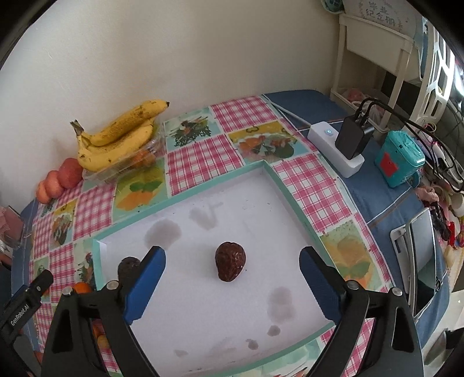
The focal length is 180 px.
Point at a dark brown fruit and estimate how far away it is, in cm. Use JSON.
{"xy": [231, 258], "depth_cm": 17.8}
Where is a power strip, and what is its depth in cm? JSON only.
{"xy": [322, 135], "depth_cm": 26.6}
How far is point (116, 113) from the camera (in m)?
0.319
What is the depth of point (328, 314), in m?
0.062
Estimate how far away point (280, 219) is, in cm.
22.2
